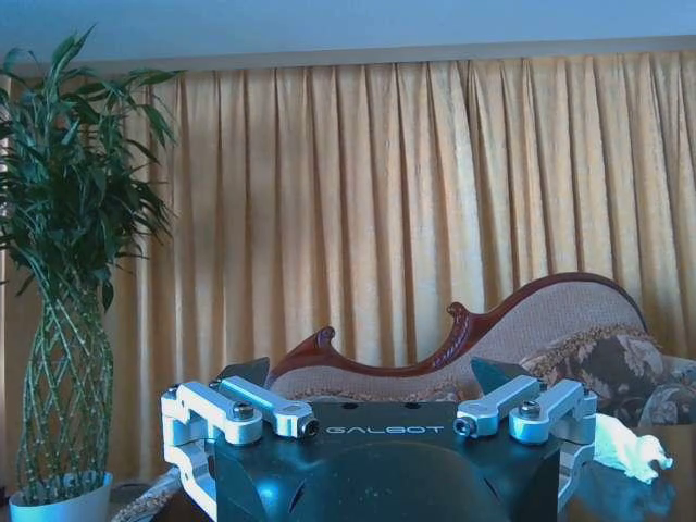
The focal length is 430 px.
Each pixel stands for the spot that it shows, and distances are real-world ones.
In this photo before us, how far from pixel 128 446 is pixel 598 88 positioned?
332.9 cm

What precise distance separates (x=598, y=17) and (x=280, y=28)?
4.929ft

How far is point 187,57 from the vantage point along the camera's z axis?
2.211m

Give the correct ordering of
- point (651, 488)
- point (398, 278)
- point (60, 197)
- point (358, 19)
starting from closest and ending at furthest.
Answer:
point (651, 488), point (60, 197), point (358, 19), point (398, 278)

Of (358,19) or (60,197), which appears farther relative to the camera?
(358,19)

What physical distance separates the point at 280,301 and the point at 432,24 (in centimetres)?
159.3

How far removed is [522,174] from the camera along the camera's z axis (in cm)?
244.2

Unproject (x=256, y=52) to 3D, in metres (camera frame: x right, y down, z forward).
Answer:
(-0.478, -1.099, 2.189)

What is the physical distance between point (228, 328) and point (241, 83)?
4.602 feet

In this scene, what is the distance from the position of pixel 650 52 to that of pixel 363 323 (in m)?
2.302

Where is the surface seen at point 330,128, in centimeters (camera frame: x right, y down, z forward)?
(-10.9, -78.3, 243.4)

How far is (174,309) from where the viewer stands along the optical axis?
2360 millimetres

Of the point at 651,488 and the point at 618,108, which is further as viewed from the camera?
the point at 618,108

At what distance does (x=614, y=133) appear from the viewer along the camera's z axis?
96.39 inches

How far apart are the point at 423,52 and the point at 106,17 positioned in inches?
61.13

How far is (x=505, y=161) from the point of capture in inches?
95.95

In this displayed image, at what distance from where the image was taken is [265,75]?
8.041ft

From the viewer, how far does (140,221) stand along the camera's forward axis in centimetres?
197.9

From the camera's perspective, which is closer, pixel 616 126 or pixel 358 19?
pixel 358 19

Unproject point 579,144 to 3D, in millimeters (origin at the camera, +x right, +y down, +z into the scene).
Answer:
(1325, -706, 2451)

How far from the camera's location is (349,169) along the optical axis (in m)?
2.418

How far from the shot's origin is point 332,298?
237.7cm

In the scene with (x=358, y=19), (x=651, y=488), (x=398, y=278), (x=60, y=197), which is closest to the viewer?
(x=651, y=488)
